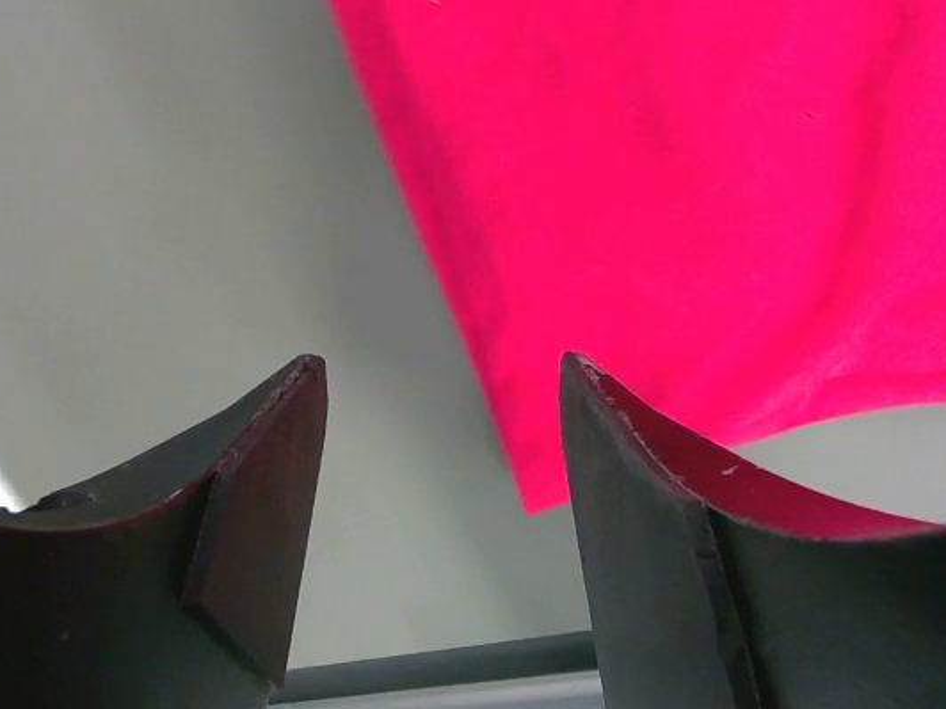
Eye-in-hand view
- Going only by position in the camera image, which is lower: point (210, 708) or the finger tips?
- point (210, 708)
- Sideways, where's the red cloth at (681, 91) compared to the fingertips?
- right 0.054 metres
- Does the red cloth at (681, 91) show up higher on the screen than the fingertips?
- yes
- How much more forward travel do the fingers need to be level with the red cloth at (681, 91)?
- about 0.053 metres
